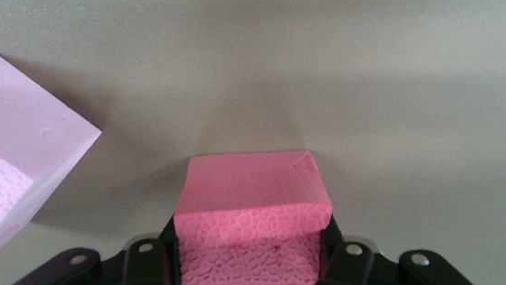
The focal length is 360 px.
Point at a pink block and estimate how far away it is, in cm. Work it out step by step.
Position in the image: (253, 213)
Edge pixels: (177, 230), (318, 230)
Span in pixels = 318 - 177 = 141 px
Real span ~ 5.0 cm
Distance = focal length * real span / span in pixels = 360 * 5.0 / 141 = 12.8 cm
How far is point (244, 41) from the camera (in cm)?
16.8
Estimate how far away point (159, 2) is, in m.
0.16
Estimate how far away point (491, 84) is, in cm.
18.7
